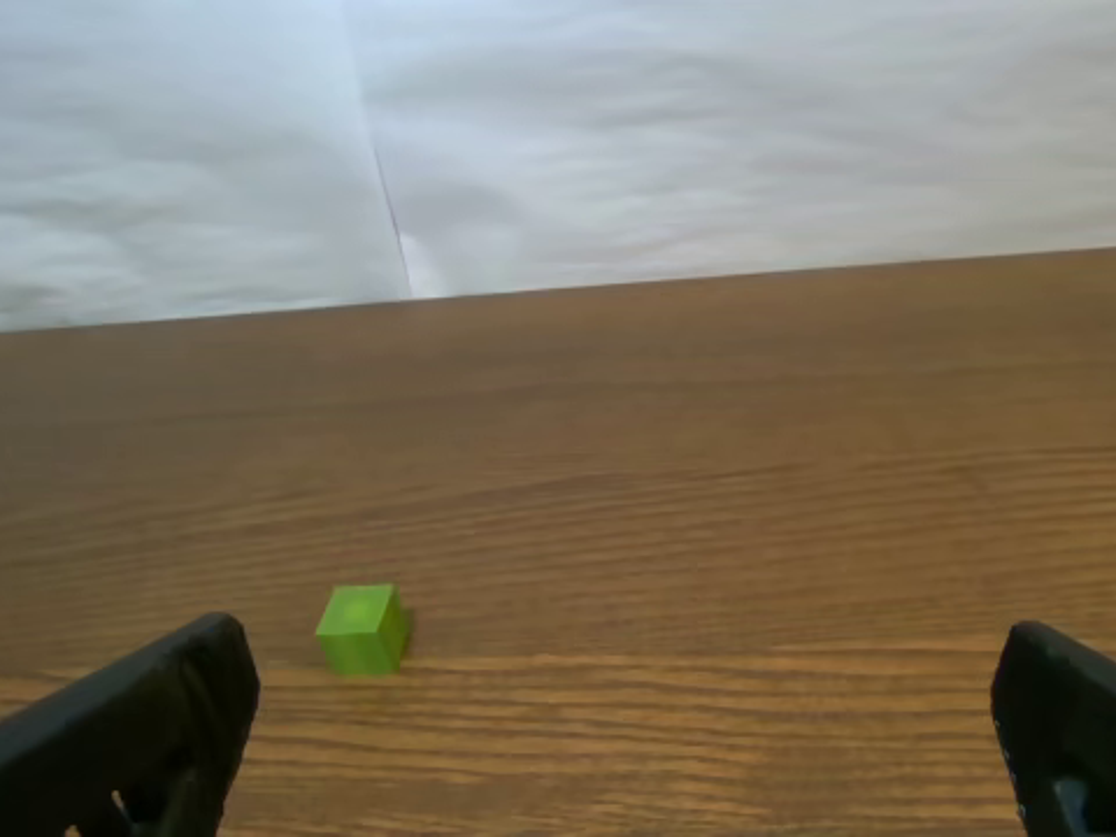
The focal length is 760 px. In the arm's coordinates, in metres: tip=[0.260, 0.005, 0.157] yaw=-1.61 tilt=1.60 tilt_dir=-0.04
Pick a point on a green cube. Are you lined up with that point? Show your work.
Green cube: pixel (363, 628)
Spot straight below the gripper: below the image
Gap right in the image ≈ -0.131 m
Gap up in the image ≈ 0.138 m
Image right, in the arm's axes = (cos(yaw), sin(yaw)) = (cos(-1.61), sin(-1.61)) = (-0.039, -0.999)
Image up, in the arm's axes = (-sin(yaw), cos(yaw)) = (0.999, -0.039)
Move = gap right × image right + gap up × image up = -0.131 × (-0.039, -0.999) + 0.138 × (0.999, -0.039) = (0.143, 0.125) m
New position = tip + move = (0.260, 0.005) + (0.143, 0.125) = (0.403, 0.130) m
Length of the move = √(0.143² + 0.125²) = 0.190 m
Lined up (within 0.02 m)? 0.190 ≥ 0.02, so no
